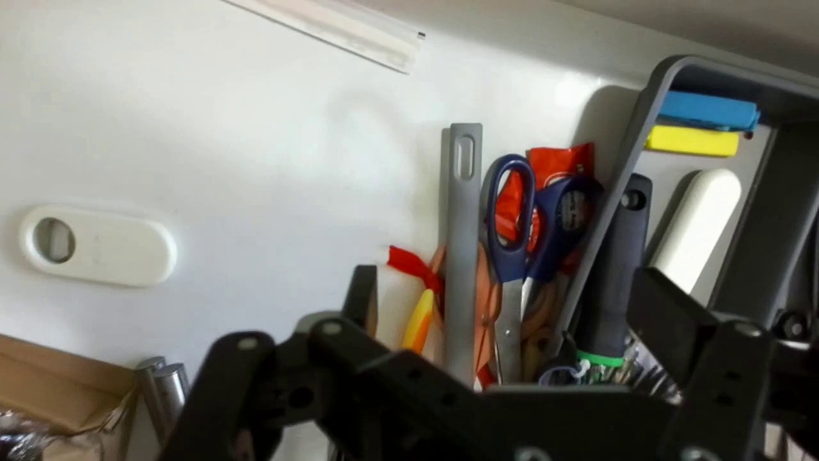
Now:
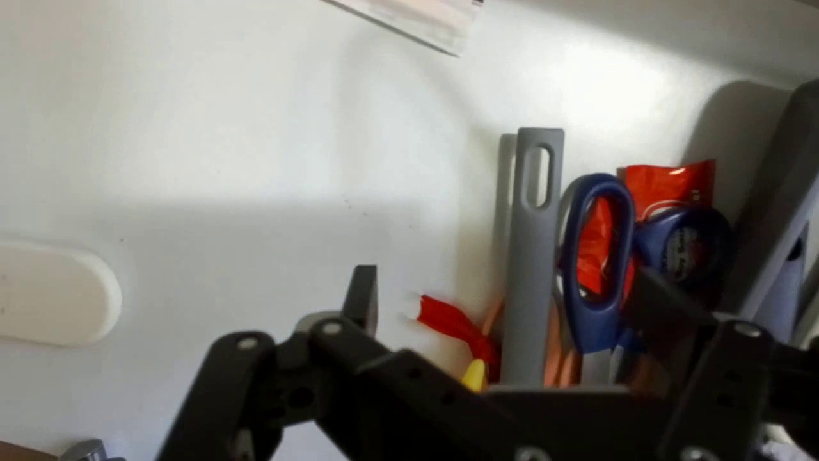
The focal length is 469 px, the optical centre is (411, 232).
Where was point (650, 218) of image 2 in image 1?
[548, 185]
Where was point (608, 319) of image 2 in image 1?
[519, 258]
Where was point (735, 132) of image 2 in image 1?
[609, 122]
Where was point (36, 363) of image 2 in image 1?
[117, 300]
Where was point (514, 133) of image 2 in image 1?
[449, 127]
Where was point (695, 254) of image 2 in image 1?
[583, 211]
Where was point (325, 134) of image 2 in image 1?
[317, 132]
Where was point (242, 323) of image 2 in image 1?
[262, 269]
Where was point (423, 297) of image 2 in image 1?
[391, 247]
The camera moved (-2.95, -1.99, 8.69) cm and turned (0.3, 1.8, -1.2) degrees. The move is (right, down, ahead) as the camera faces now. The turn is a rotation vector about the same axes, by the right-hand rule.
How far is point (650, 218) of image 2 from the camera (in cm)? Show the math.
In image 1: (548, 185)
Lens distortion: small
Without the rotation = (548, 185) rotated by (-0.3, -1.8, 1.2) degrees = (533, 191)
Parallax in x = 533 - 650 = -117 px
Pixels from centre = 533 - 411 = 122 px
Depth = (focal length * move right - pixels from centre * move ahead) / parallax = (469 * (-2.95) - 122 * 8.69) / (-117) = (-1383.55 - 1060.18) / (-117) = -2443.73 / (-117) = 20.9 cm
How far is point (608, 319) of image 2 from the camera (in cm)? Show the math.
In image 1: (519, 258)
Lens distortion: small
Without the rotation = (519, 258) rotated by (-0.3, -1.8, 1.2) degrees = (503, 262)
Parallax in x = 503 - 608 = -105 px
Pixels from centre = 503 - 411 = 92 px
Depth = (focal length * move right - pixels from centre * move ahead) / parallax = (469 * (-2.95) - 92 * 8.69) / (-105) = (-1383.55 - 799.48) / (-105) = -2183.03 / (-105) = 20.8 cm
